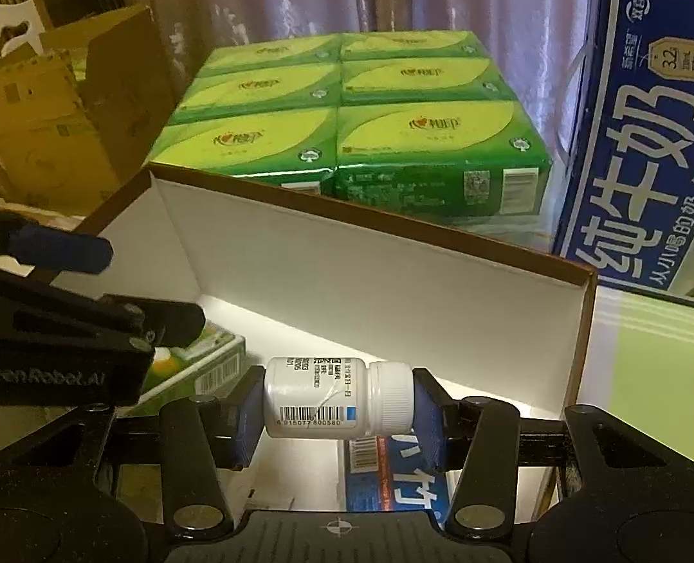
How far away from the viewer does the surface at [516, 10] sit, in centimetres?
101.4 cm
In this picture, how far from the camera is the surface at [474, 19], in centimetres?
107.6 cm
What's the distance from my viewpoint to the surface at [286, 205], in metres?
0.233 m
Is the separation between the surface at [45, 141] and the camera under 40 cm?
no
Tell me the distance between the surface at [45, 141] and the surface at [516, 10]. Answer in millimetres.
1136 mm
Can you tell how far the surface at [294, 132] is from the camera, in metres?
0.303 m
